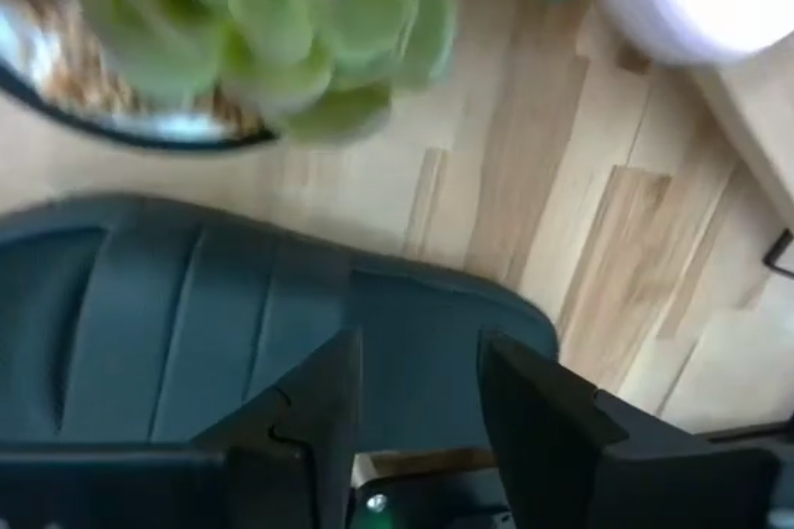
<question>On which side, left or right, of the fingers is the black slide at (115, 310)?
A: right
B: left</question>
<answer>B</answer>
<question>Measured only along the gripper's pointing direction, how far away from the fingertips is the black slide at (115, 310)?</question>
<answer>0.014 m</answer>
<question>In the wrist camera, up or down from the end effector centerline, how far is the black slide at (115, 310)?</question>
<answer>0.003 m up</answer>
